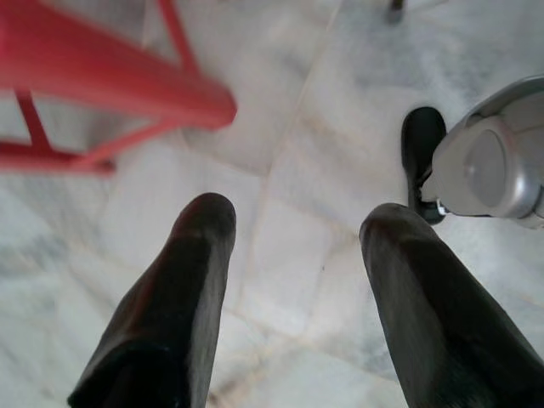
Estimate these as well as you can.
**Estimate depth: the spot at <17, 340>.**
87.8 cm

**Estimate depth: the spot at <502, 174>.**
24.0 cm

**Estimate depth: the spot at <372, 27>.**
57.1 cm

